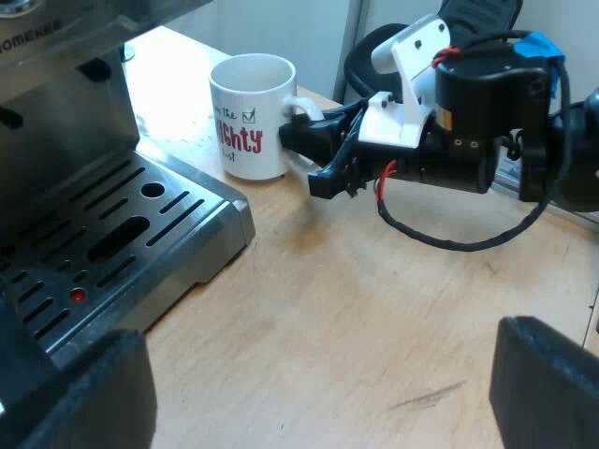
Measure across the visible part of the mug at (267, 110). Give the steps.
True span ~ 11.9 cm
Opposite edges: (259, 53), (278, 176)
Apparent span = sqrt((278 - 259)**2 + (176 - 53)**2) = 124 px
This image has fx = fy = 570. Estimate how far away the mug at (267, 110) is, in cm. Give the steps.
Depth = focal length * true span / apparent span = 570 * 11.9 / 124 = 54.7 cm
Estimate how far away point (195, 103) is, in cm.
66.3
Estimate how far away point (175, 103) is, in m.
0.658
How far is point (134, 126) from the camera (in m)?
0.504
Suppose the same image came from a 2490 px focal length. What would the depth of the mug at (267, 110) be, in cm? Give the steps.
Depth = focal length * true span / apparent span = 2490 * 11.9 / 124 = 239.0 cm
